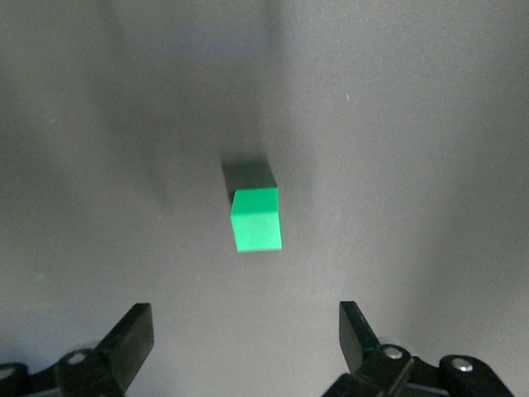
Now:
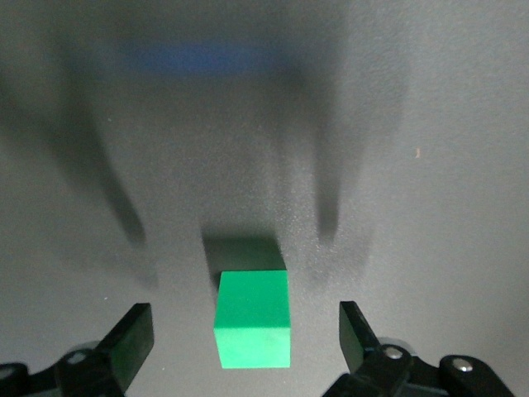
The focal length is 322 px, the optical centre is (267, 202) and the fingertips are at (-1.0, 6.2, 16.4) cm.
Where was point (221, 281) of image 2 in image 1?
[235, 194]
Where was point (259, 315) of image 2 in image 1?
[259, 208]
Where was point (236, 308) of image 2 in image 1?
[245, 206]
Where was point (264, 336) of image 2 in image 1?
[263, 220]
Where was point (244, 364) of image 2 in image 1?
[252, 245]
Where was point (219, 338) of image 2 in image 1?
[234, 224]
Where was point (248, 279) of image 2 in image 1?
[252, 193]
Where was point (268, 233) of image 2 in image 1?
[263, 159]
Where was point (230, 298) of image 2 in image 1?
[240, 202]
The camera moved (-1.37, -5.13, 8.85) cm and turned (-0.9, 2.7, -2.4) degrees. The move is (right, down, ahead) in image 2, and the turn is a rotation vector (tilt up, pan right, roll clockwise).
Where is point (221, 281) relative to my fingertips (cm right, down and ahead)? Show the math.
In image 1: (235, 194)
Lens distortion: small
With the camera's turn undone = (235, 194) rotated by (0.9, -2.7, 2.4) degrees = (220, 187)
Shift in y = 187 - 281 = -94 px
Pixels from centre = 187 - 202 = -15 px
Depth = (focal length * move down - pixels from centre * move ahead) / shift = (322 * (-5.13) - (-15) * 8.85) / (-94) = (-1651.86 - (-132.75)) / (-94) = -1519.11 / (-94) = 16.2 cm
Right of the camera = (x - centre x) * depth / focal length = (221 - 267) * 16.2 / 322 = -2.3 cm
Down from the camera = (y - centre y) * depth / focal length = (281 - 202) * 16.2 / 322 = 4.0 cm
Offset = (right, down, depth) - fingertips = (-2.3, 4.0, 16.2) - (-1.0, 6.2, 16.4) = (-1.3, -2.2, -0.2) cm
Would closing now pinch that exact spot? no
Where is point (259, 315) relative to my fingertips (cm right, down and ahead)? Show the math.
In image 1: (259, 208)
Lens distortion: small
With the camera's turn undone = (259, 208) rotated by (0.9, -2.7, 2.4) degrees = (244, 202)
Shift in y = 202 - 315 = -113 px
Pixels from centre = 202 - 202 = 0 px
Depth = (focal length * move down - pixels from centre * move ahead) / shift = (322 * (-5.13) - 0 * 8.85) / (-113) = (-1651.86 - 0) / (-113) = -1651.86 / (-113) = 14.6 cm
Right of the camera = (x - centre x) * depth / focal length = (259 - 267) * 14.6 / 322 = -0.4 cm
Down from the camera = (y - centre y) * depth / focal length = (315 - 202) * 14.6 / 322 = 5.1 cm
Offset = (right, down, depth) - fingertips = (-0.4, 5.1, 14.6) - (-1.0, 6.2, 16.4) = (0.6, -1.1, -1.8) cm
Would closing now pinch that exact spot? maybe
